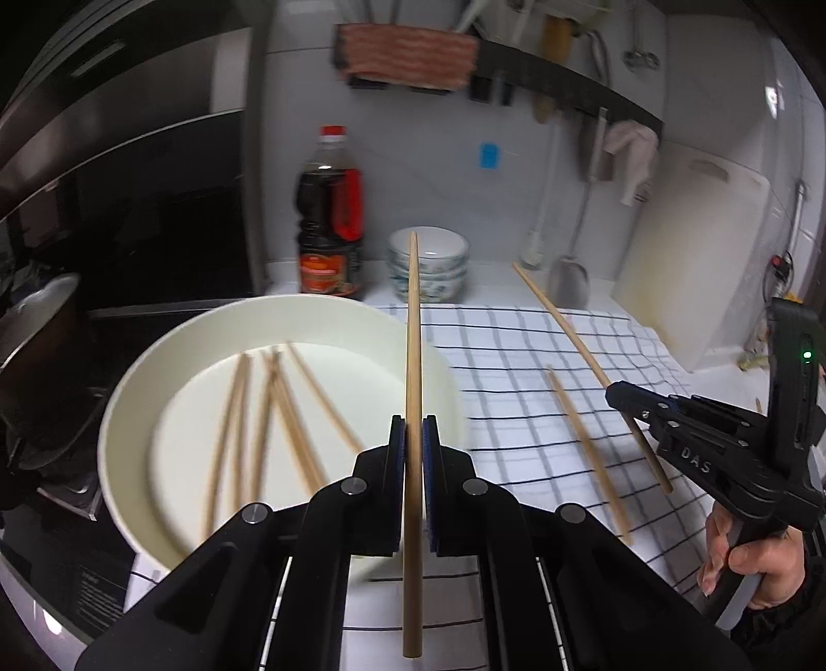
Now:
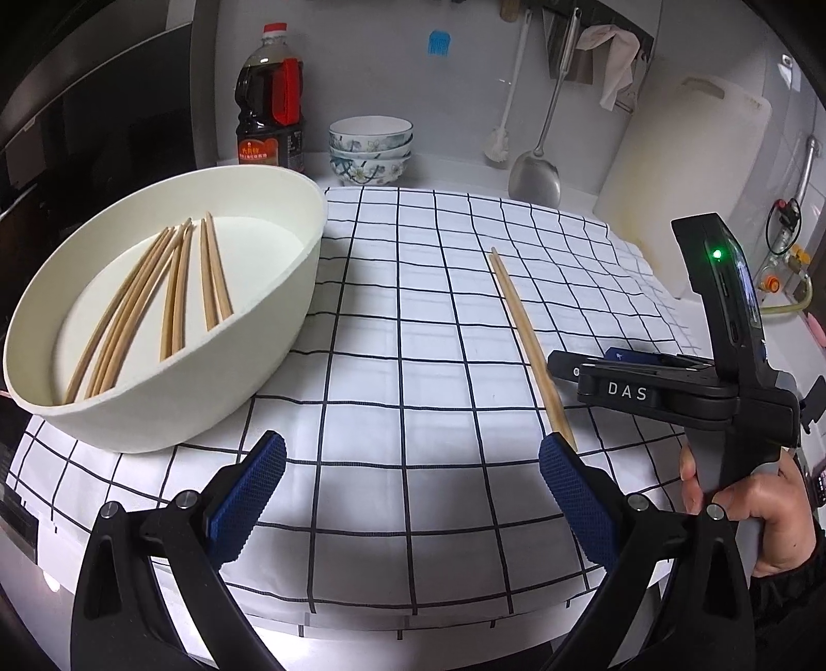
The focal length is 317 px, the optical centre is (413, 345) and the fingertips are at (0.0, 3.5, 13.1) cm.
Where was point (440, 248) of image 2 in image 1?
[507, 371]
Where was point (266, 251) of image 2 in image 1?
[371, 390]
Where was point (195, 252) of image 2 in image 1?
[297, 385]
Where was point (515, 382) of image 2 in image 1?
[584, 487]
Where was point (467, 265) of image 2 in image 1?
[532, 386]
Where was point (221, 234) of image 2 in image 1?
[314, 365]
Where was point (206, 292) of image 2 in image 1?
[337, 428]
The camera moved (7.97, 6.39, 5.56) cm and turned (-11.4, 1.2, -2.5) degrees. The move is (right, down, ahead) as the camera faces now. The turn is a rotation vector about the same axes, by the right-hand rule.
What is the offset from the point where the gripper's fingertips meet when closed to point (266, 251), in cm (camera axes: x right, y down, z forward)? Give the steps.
Match in image 1: (371, 390)
Lens distortion: too large to triangulate
Depth by eye ≈ 24.5 cm
Right of the camera ≈ -12.7 cm
Down from the camera ≈ -8.1 cm
Offset = (right, down, depth) − fingertips = (-12.7, -8.1, 24.5) − (0.0, 3.5, 13.1) = (-12.7, -11.6, 11.4) cm
Would the fingertips close on that exact spot? no
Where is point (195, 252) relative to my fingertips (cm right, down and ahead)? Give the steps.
Match in image 1: (297, 385)
Lens distortion: too large to triangulate
Depth by eye ≈ 23.3 cm
Right of the camera ≈ -20.1 cm
Down from the camera ≈ -8.6 cm
Offset = (right, down, depth) − fingertips = (-20.1, -8.6, 23.3) − (0.0, 3.5, 13.1) = (-20.1, -12.1, 10.2) cm
Would the fingertips close on that exact spot? no
